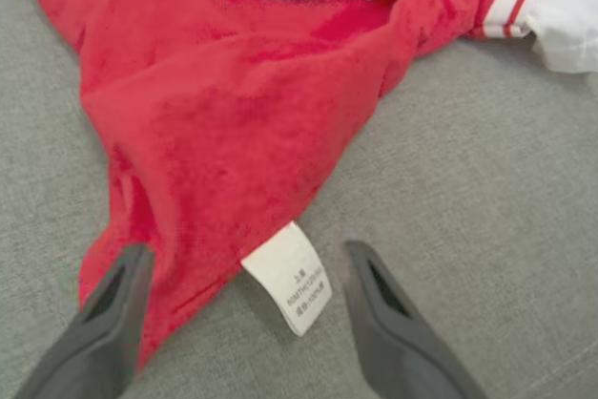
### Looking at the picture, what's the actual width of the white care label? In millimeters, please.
31 millimetres

